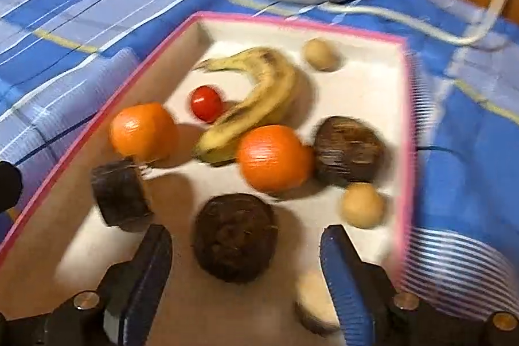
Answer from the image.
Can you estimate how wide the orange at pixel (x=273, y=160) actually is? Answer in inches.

1.5 inches wide.

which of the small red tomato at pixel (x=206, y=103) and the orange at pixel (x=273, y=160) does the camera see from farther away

It's the small red tomato.

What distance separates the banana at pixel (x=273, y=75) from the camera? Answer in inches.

It's roughly 9.2 inches from the lens.

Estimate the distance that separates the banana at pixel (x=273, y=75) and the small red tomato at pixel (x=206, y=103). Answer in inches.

About 1.9 inches apart.

